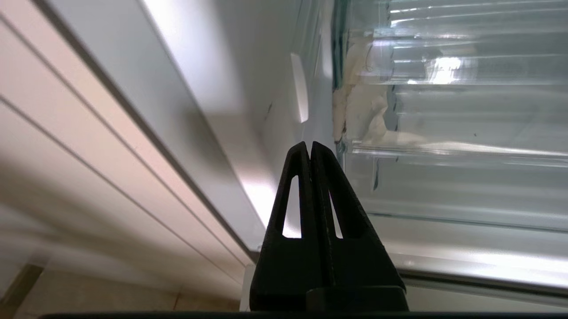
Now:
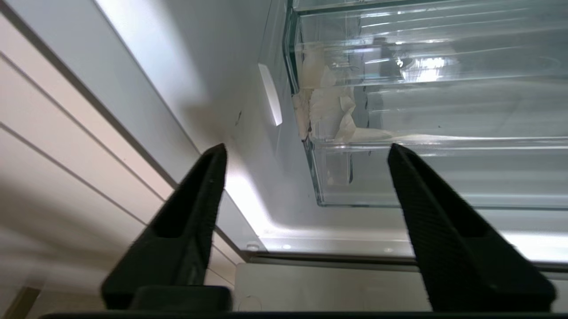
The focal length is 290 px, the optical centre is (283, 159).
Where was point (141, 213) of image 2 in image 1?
[145, 201]
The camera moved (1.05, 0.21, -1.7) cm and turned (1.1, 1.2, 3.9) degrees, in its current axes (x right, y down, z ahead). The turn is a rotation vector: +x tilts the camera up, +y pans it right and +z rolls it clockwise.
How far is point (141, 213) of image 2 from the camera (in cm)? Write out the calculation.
In image 1: (145, 201)
Lens distortion: small
With the camera's turn undone = (145, 201) rotated by (-1.1, -1.2, -3.9) degrees = (140, 217)
Shift in y = 217 - 213 = 4 px, too small to triangulate
Estimated depth: about 26.5 cm
